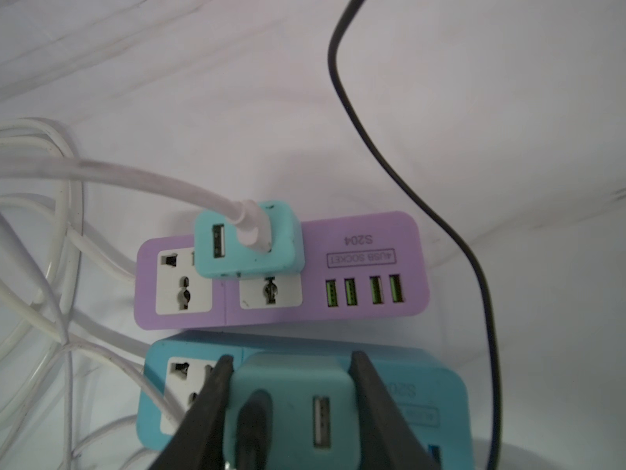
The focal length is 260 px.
| distance from camera to the spot at (x=282, y=42) (inches) | 7.8 |
| the spot at (x=526, y=243) camera distance (inches) | 6.4 |
| 3D distance between the teal adapter at (x=288, y=411) and the spot at (x=158, y=124) (inches) | 8.1 |
| the teal adapter at (x=288, y=411) depth from viewpoint (inches) | 3.1 |
